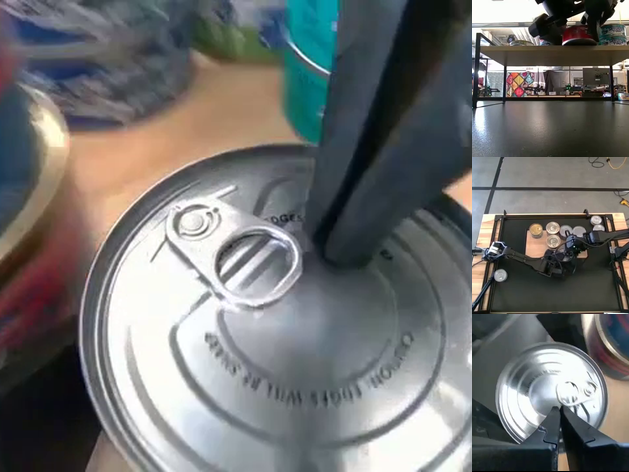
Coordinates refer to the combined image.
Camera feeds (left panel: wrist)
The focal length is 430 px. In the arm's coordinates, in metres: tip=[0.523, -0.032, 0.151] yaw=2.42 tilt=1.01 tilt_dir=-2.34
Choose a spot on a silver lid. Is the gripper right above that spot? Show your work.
Silver lid: pixel (312, 342)
Going straight down, the gripper lands at: (296, 313)
Gap right in the picture ≈ -0.002 m
Gap up in the picture ≈ -0.019 m
Picture right, in the arm's axes = (cos(yaw), sin(yaw)) = (cos(2.42), sin(2.42)) = (-0.751, 0.661)
Picture up, in the arm's axes = (-sin(yaw), cos(yaw)) = (-0.661, -0.751)
Move = gap right × picture right + gap up × picture up = -0.002 × (-0.751, 0.661) + (-0.019) × (-0.661, -0.751) = (0.014, 0.013) m
New position = tip + move = (0.523, -0.032) + (0.014, 0.013) = (0.537, -0.019) m
Distance to move = √(0.014² + 0.013²) = 0.019 m
Lined up (within 0.02 m)? 0.019 < 0.02, so yes
